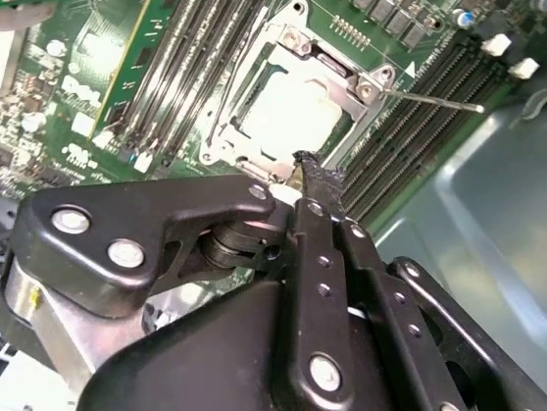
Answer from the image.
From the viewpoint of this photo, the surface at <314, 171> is 0.154 meters away.
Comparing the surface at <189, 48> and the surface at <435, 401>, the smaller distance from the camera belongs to the surface at <435, 401>.
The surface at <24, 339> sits 0.079 meters from the camera.
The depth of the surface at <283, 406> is 0.060 meters.
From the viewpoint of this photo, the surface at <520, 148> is 0.188 meters away.
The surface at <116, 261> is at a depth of 0.068 meters.
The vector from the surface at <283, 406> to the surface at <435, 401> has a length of 0.027 meters.
